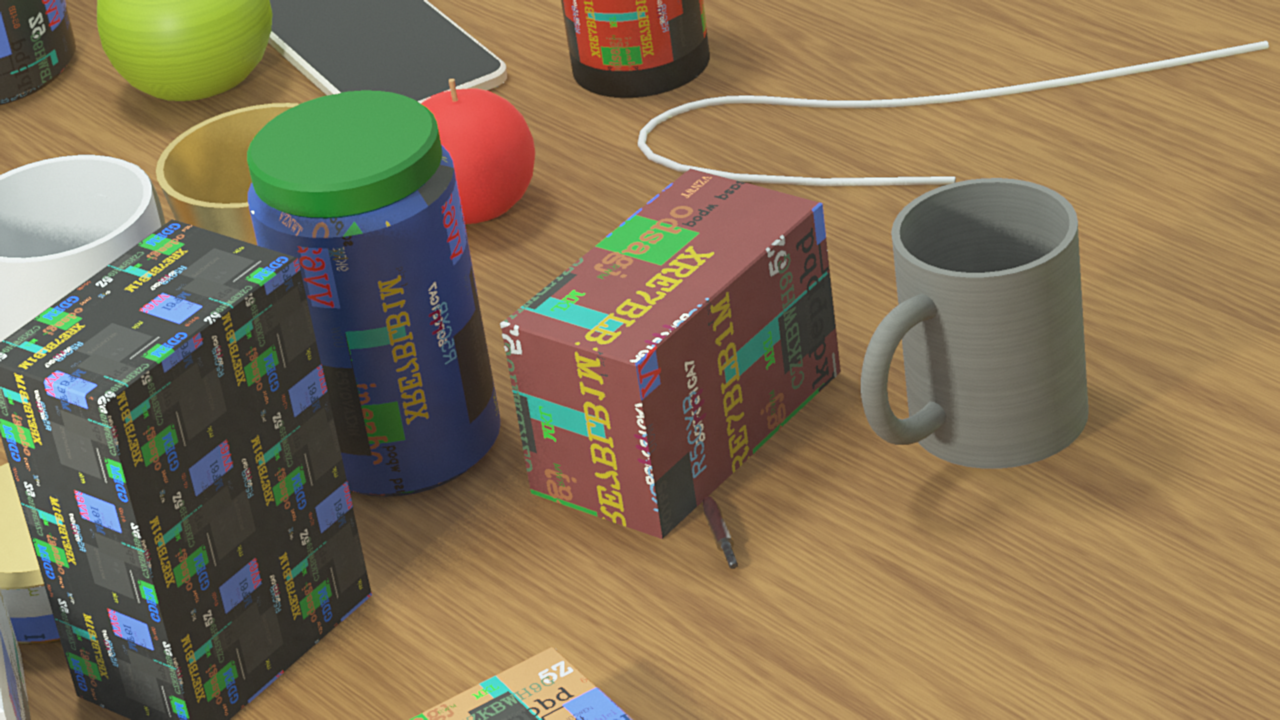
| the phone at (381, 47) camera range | 1.55 meters |
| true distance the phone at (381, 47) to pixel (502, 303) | 0.24 meters |
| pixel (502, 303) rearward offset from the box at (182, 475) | 0.26 meters |
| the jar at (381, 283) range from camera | 1.19 meters |
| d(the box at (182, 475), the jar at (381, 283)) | 0.13 meters |
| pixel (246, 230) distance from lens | 1.30 meters |
